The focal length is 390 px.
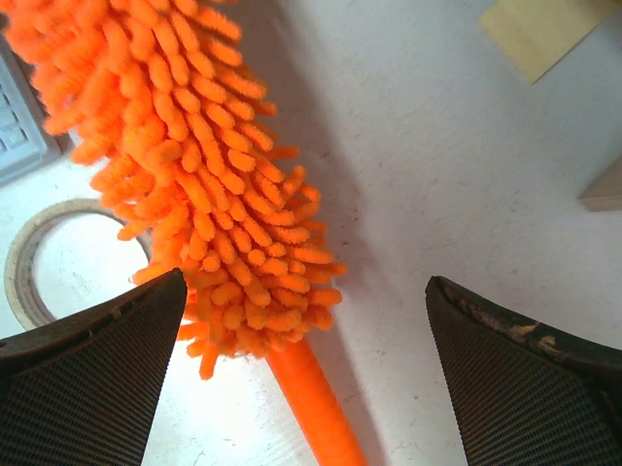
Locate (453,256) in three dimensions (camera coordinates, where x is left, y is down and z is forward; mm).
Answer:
(-87, 12, 232)

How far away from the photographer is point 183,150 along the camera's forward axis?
0.509ft

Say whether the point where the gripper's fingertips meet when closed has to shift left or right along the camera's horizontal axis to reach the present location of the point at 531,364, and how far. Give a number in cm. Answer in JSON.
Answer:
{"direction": "right", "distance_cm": 4.8}

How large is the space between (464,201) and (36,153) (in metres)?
0.250

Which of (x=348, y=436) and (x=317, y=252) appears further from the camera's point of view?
(x=348, y=436)

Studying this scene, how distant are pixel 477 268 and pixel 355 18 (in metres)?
0.167

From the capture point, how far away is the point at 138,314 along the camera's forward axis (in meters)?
0.110

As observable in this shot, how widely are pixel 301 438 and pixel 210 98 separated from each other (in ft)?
0.647

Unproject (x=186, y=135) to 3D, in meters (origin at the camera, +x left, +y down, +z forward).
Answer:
(0.050, -0.041, 0.154)

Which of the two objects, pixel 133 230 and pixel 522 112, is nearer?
pixel 133 230

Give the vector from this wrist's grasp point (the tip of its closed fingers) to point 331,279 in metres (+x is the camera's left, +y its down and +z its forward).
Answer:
(-0.015, 0.008, 0.081)

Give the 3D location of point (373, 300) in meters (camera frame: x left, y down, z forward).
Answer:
(-0.038, 0.038, 0.231)

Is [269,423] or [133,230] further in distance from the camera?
[269,423]

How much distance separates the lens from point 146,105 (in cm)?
14.9

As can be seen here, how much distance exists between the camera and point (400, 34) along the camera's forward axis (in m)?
0.229

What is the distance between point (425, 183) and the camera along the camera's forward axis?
0.231 meters

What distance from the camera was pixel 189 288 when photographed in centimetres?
16.1

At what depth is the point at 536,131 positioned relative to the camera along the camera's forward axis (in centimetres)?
23.1

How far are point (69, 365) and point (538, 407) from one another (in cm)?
9.7

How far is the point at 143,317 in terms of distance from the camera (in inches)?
4.44

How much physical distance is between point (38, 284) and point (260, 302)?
153 mm

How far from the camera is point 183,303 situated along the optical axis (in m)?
0.147

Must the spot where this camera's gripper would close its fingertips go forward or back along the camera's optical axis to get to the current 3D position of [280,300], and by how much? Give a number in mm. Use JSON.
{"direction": "forward", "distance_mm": 25}

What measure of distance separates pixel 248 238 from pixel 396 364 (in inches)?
5.02

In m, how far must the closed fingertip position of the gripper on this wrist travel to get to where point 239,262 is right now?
0.035
